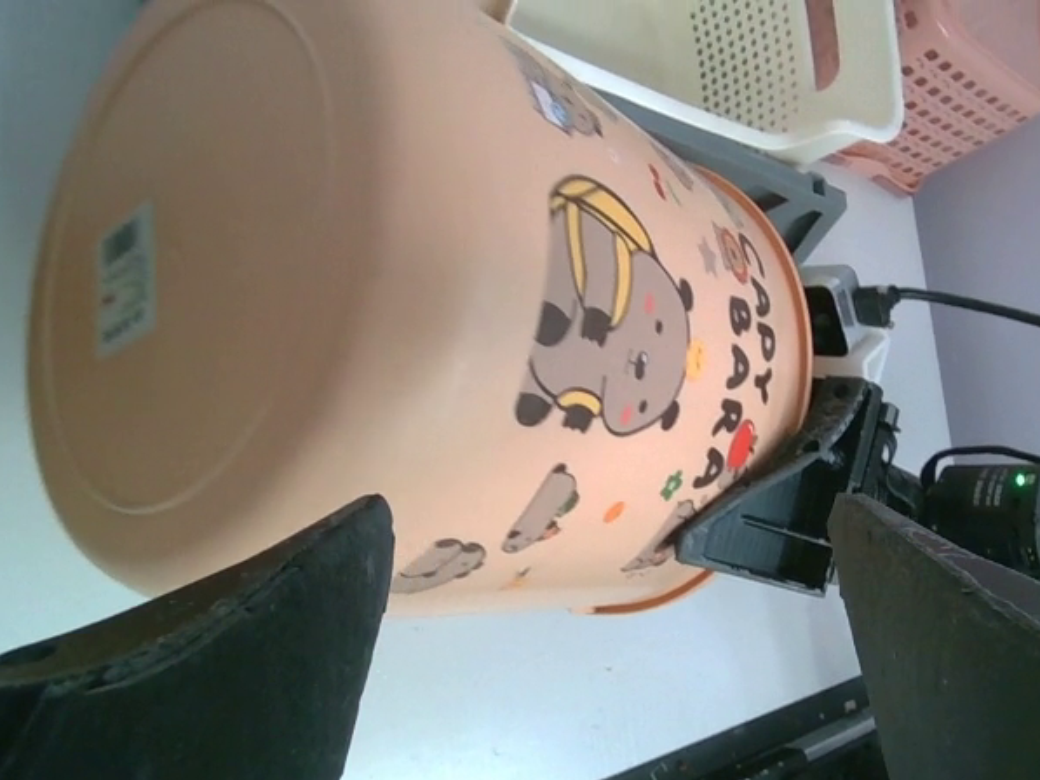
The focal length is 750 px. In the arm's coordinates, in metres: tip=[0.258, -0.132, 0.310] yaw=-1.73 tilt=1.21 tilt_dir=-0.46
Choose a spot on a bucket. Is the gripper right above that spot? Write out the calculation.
Bucket: at (403, 291)
Where the gripper would land: (451, 532)
Error right in the image ≈ -0.032 m
Error up in the image ≈ 0.050 m
Image right, in the arm's axes = (cos(yaw), sin(yaw)) = (cos(-1.73), sin(-1.73)) = (-0.159, -0.987)
Image up, in the arm's axes = (-sin(yaw), cos(yaw)) = (0.987, -0.159)
Move = error right * image right + error up * image up = -0.032 * (-0.159, -0.987) + 0.050 * (0.987, -0.159) = (0.054, 0.024) m
New position = tip + move = (0.258, -0.132) + (0.054, 0.024) = (0.312, -0.108) m
Length of the move = sqrt(0.054^2 + 0.024^2) = 0.059 m
Lined up (within 0.02 m)? 0.059 >= 0.02, so no
